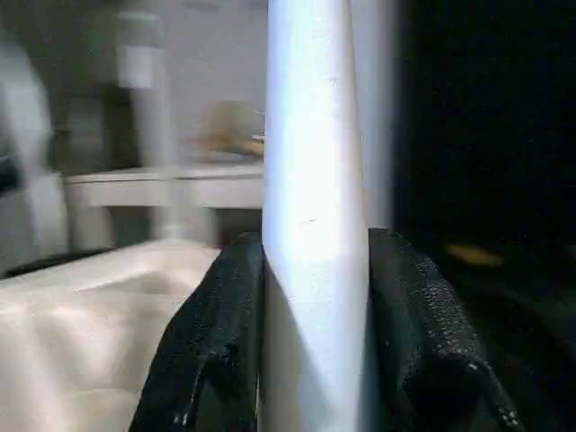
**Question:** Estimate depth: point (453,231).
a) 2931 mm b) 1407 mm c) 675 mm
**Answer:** c

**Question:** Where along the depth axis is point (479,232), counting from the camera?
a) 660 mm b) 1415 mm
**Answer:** a

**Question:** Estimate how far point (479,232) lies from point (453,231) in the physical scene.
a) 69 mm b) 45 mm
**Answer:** b

